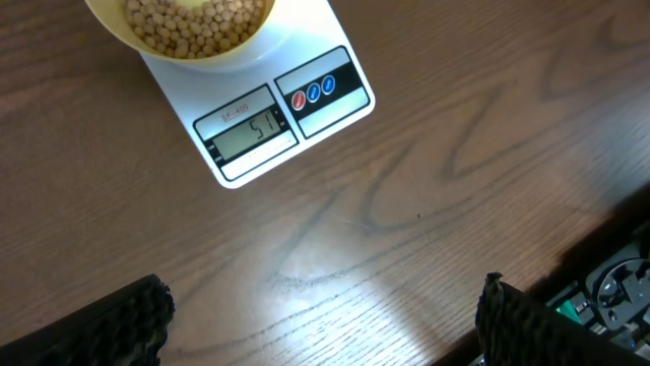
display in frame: Yes
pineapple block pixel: No pineapple block visible
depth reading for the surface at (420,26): 31.5 cm
